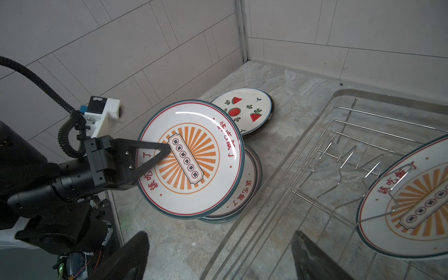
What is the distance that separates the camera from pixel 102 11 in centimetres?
42.7

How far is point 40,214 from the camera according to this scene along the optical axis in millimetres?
227

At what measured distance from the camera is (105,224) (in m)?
0.382

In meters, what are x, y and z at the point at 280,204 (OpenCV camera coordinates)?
(0.129, 0.099, 0.313)

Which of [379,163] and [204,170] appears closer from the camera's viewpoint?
[204,170]

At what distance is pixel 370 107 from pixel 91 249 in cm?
71.6

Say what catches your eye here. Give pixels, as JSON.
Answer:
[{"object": "racked plate", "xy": [412, 200]}]

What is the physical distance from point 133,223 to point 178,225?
122 millimetres

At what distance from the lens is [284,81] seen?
54.4 centimetres

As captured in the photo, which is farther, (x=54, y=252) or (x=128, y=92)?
(x=128, y=92)

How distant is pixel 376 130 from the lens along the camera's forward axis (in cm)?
33.9

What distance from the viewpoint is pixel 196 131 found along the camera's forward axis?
0.271 meters

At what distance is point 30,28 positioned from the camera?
14.69 inches

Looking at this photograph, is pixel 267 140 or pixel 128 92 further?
pixel 128 92

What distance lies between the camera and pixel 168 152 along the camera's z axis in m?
0.266

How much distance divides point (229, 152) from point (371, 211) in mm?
238

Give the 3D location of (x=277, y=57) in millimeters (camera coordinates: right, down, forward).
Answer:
(246, -352, 629)

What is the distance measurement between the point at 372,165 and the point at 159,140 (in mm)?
411
